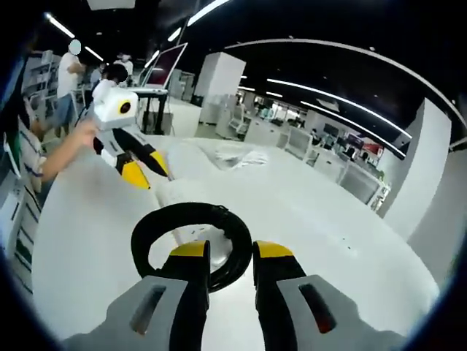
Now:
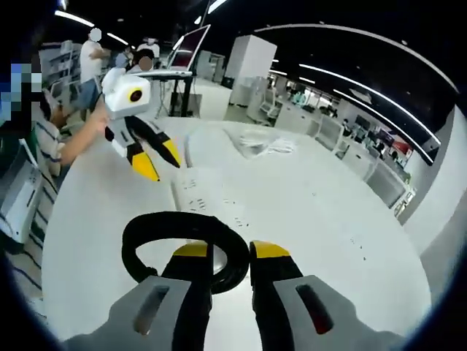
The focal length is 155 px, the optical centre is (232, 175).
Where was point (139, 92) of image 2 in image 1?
[128, 104]
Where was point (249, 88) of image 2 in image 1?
[217, 105]
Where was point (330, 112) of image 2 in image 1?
[298, 124]
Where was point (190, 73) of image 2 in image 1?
[166, 91]
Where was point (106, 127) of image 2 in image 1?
[95, 138]
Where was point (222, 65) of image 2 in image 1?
[192, 83]
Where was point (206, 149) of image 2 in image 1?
[185, 164]
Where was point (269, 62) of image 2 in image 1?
[238, 79]
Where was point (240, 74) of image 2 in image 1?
[209, 92]
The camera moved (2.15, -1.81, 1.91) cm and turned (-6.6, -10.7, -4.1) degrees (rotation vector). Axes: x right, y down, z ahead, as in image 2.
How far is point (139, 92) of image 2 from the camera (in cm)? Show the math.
Same point in image 1: (128, 104)
Lens distortion: too large to triangulate
Depth ≈ 18.2 cm
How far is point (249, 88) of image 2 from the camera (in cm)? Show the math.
Same point in image 1: (217, 105)
Lens distortion: too large to triangulate
Depth ≈ 390.7 cm
